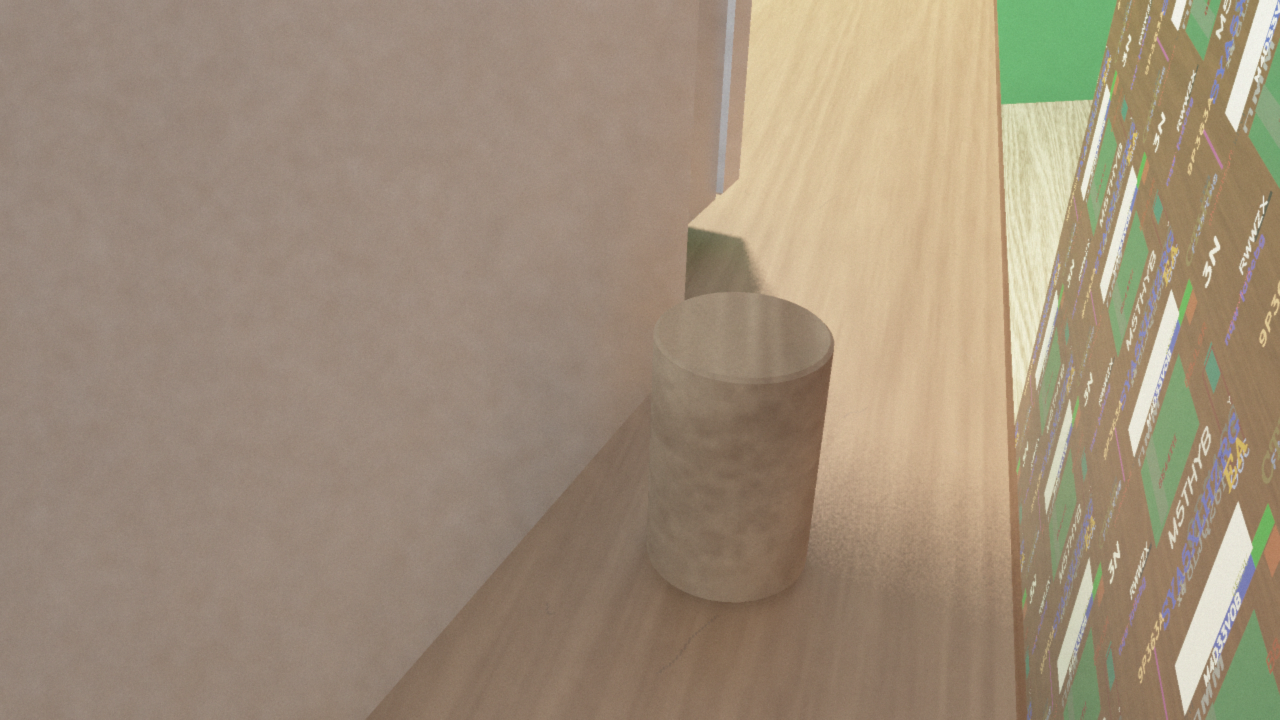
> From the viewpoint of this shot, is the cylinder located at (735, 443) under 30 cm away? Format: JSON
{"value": true}
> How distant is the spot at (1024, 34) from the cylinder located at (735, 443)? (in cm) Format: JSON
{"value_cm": 344.1}
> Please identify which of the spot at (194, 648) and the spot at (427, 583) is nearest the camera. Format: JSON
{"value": "spot at (194, 648)"}
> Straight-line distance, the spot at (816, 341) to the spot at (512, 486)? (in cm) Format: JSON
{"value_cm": 5.7}
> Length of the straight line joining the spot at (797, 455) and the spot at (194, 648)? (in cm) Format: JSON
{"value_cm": 8.9}
